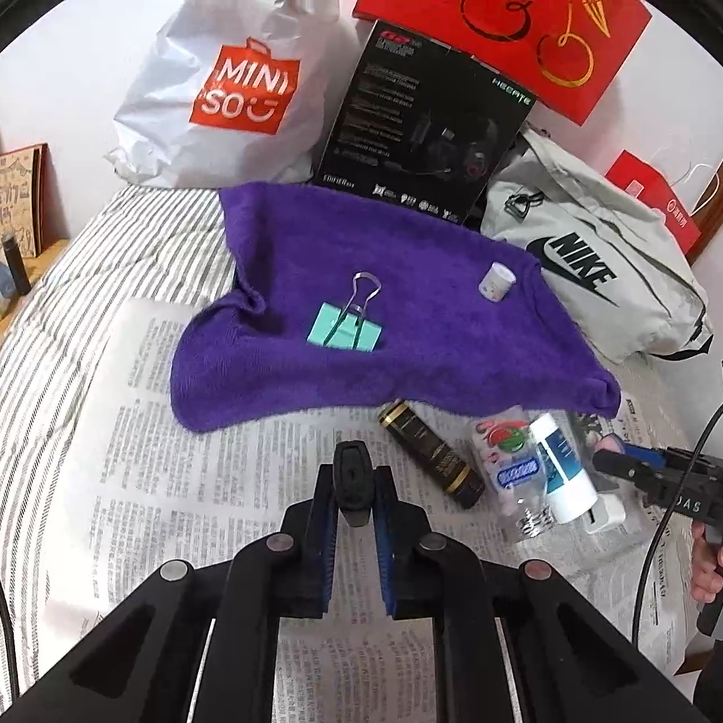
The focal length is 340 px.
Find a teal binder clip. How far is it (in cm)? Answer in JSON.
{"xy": [344, 330], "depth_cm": 21.5}
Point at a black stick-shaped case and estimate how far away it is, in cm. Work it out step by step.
Pixel: (352, 480)
Endpoints: (334, 484), (373, 481)
Span in pixels = √((373 - 334)² + (484 - 481)²) = 39 px
True span ≈ 1.3 cm
Depth = focal length × true span / span in pixels = 340 × 1.3 / 39 = 11.3 cm
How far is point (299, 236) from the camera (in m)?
0.28
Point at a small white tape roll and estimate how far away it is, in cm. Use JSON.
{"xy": [496, 280], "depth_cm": 31.4}
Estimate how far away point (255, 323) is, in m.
0.19
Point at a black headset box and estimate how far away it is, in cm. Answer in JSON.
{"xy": [426, 123], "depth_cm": 30.1}
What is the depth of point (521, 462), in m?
0.18
